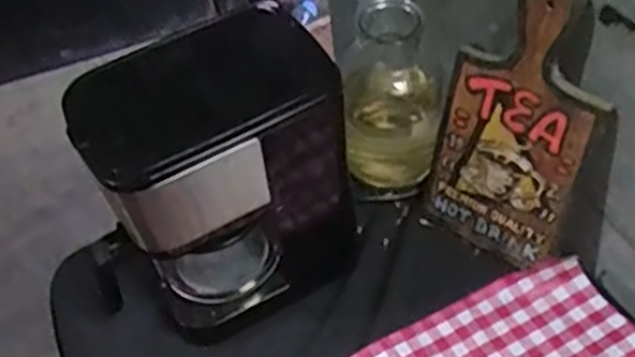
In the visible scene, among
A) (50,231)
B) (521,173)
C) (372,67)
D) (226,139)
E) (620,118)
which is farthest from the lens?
(50,231)

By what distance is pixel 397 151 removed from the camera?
2.488 feet

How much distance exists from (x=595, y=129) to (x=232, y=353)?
1.239ft

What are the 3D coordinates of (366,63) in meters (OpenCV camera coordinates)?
(0.051, -0.119, 0.768)

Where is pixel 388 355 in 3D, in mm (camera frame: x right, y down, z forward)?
(64, 160, 672)

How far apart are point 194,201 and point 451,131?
24.6 centimetres

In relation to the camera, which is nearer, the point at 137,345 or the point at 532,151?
the point at 532,151

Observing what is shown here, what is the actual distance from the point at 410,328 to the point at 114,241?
27.9 cm

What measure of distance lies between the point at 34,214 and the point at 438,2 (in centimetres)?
115.7

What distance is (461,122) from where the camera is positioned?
0.688m

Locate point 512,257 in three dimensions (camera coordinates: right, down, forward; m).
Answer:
(0.187, 0.076, 0.715)

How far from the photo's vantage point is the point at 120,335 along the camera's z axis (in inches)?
28.20

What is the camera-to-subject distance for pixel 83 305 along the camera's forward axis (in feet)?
2.416

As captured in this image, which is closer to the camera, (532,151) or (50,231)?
(532,151)

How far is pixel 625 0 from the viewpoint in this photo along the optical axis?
53.9 cm

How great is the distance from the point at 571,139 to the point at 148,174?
34.8 centimetres

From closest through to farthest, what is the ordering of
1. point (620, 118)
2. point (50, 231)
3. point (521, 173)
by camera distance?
point (620, 118) → point (521, 173) → point (50, 231)

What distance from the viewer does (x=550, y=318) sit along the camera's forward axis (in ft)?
2.259

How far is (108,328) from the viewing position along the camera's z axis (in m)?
0.720

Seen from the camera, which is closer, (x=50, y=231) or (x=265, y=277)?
(x=265, y=277)

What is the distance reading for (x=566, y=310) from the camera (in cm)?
69.1

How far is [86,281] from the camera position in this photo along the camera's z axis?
2.392 feet

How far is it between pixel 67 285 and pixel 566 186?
0.486m
